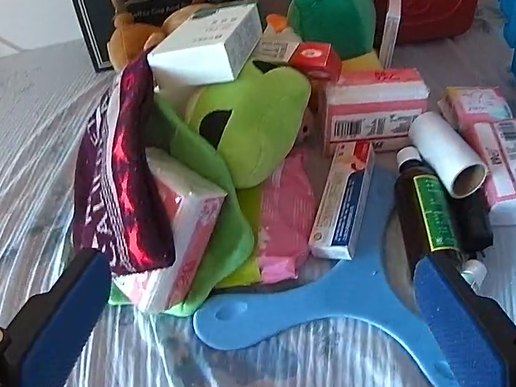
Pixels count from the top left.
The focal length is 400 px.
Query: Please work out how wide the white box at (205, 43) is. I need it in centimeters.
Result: To fit around the white box at (205, 43), the fingers should spread 10.2 centimetres.
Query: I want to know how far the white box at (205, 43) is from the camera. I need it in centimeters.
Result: In this image, the depth of the white box at (205, 43) is roughly 30.5 centimetres.
